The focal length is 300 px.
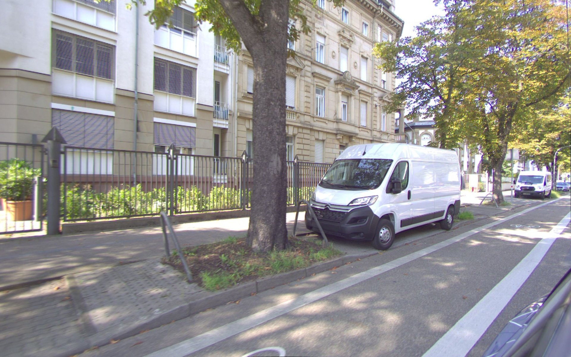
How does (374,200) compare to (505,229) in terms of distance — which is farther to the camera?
(505,229)

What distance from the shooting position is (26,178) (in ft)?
26.4

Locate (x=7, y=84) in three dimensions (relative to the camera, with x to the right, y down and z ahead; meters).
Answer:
(-9.81, -3.10, 10.56)

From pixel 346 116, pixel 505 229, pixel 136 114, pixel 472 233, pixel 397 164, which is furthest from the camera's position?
pixel 346 116

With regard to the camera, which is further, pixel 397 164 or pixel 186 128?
pixel 186 128

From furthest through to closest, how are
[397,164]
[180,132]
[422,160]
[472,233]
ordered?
[180,132] > [472,233] > [422,160] > [397,164]

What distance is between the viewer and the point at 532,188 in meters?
24.9

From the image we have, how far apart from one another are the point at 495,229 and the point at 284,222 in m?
6.48

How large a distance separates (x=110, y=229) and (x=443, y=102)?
12.1 m

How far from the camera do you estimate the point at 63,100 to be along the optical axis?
37.7ft

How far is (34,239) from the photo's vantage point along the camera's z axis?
20.0 feet

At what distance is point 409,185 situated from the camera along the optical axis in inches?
279

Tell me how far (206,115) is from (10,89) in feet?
25.1

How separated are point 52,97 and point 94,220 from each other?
20.5 ft

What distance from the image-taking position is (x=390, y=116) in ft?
94.5

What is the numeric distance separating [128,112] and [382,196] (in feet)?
37.9

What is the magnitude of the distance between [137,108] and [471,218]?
1439cm

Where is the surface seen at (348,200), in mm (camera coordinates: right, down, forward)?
(1467, 533, 6478)

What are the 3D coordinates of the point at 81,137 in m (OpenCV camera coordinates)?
(-8.06, -1.45, 11.93)

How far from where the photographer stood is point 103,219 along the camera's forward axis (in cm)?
745

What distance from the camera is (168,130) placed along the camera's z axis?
1429cm

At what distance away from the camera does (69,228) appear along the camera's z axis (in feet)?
22.2
